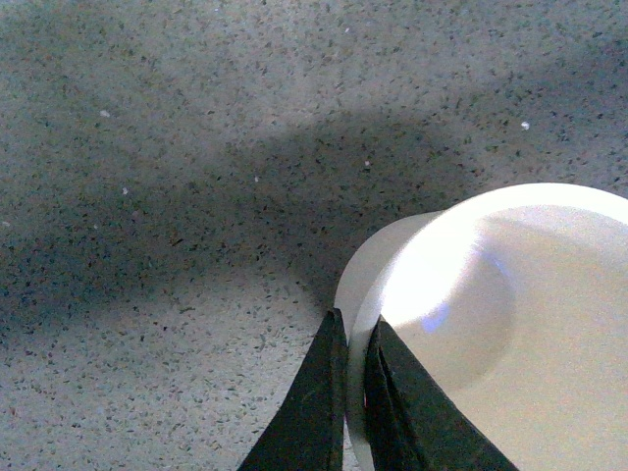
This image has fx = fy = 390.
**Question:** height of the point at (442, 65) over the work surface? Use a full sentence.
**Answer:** Measured up from the work surface, the point at (442, 65) is at 0.00 metres.

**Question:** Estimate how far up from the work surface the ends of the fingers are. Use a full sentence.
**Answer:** To bring its tips level with the work surface, the hand must descend 0.07 metres.

